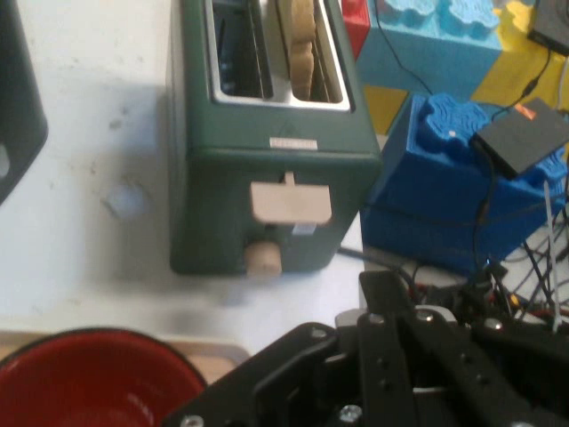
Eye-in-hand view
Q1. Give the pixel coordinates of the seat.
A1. I can't tell, because I don't see any seat.

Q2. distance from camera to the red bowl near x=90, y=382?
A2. 33.4cm

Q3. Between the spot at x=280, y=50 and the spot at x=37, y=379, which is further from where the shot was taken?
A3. the spot at x=280, y=50

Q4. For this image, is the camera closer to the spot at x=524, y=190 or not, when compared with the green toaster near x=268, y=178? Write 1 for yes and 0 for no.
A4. 0

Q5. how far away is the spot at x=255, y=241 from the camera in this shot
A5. 40.0cm

